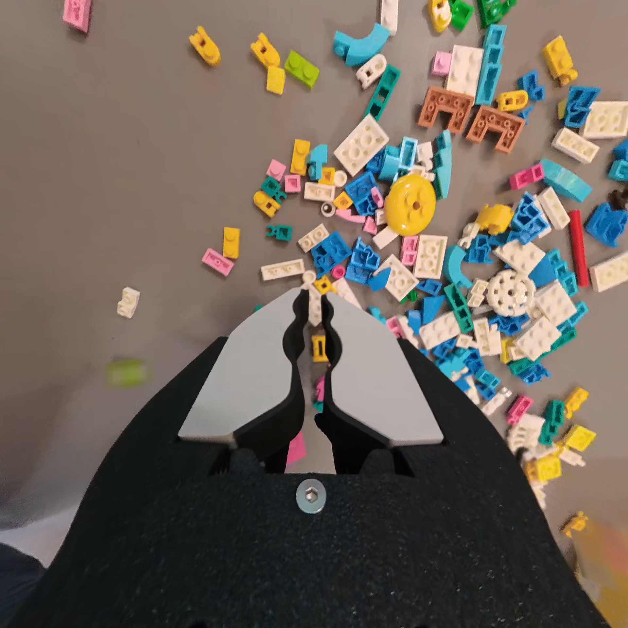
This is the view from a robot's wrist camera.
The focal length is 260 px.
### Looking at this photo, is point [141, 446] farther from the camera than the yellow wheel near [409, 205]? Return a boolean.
False

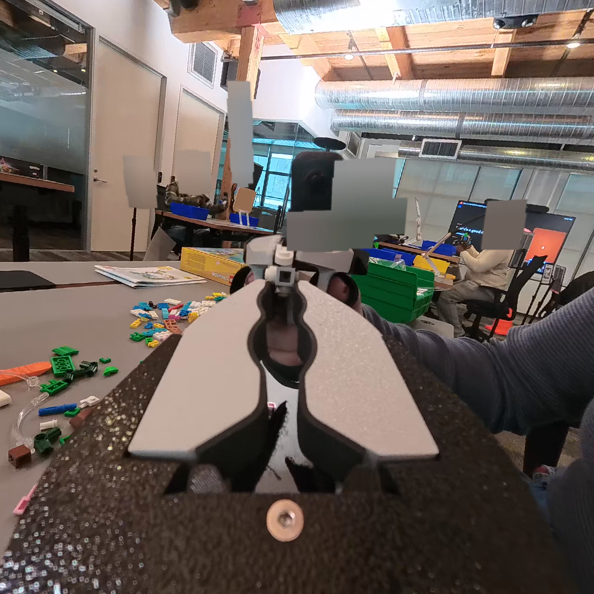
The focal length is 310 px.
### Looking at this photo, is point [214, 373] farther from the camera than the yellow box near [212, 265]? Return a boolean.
False

